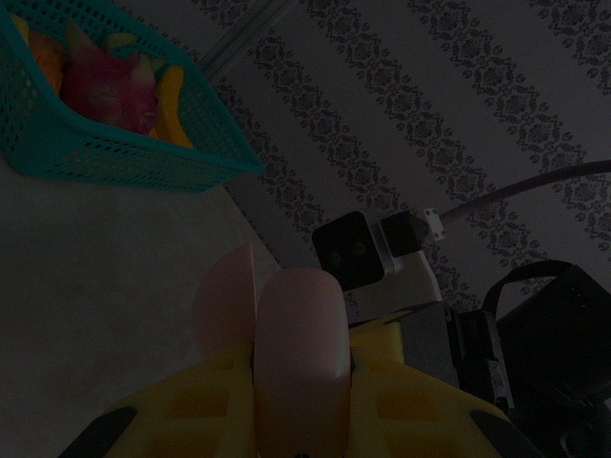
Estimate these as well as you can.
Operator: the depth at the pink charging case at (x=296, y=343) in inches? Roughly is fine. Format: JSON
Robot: {"answer_in": 3}
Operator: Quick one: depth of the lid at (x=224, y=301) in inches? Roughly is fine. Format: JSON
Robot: {"answer_in": 4}
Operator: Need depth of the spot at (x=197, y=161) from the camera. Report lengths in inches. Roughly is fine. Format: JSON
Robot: {"answer_in": 18}
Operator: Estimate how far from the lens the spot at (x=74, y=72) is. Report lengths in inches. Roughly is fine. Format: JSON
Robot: {"answer_in": 16}
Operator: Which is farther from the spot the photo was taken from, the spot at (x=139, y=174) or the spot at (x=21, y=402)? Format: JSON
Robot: {"answer": "spot at (x=139, y=174)"}
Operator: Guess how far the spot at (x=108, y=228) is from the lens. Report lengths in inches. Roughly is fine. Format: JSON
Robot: {"answer_in": 15}
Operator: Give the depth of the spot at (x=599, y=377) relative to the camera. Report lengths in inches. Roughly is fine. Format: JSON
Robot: {"answer_in": 8}
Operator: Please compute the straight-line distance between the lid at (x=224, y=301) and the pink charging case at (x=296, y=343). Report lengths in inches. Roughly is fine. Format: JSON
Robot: {"answer_in": 1}
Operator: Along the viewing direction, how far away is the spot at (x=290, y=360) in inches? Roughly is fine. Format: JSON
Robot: {"answer_in": 3}
